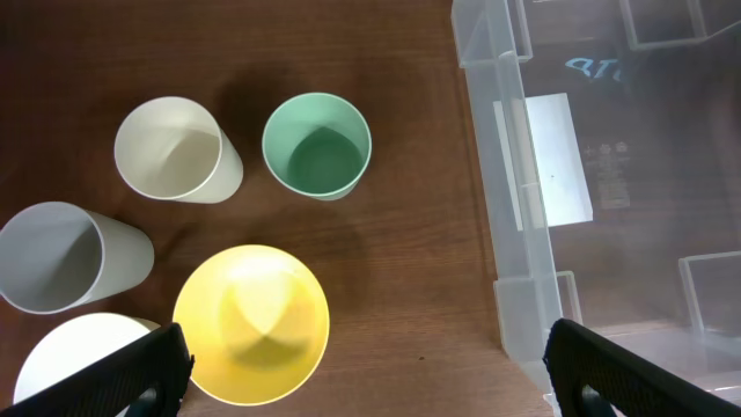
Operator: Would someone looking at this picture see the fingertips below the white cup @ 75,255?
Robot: yes
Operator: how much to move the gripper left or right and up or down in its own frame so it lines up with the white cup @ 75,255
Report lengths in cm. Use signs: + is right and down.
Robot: (-25.0, 10.1)
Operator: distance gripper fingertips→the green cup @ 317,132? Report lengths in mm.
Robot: 263
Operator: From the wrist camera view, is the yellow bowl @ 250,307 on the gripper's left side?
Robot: yes
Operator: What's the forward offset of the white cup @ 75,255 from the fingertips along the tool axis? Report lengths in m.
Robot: 0.194
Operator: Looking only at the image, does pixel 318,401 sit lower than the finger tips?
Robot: yes
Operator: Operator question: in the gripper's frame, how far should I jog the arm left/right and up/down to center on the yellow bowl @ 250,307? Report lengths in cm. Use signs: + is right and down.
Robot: (-10.7, 15.1)
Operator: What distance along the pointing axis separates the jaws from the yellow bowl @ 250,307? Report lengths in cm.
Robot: 18.8
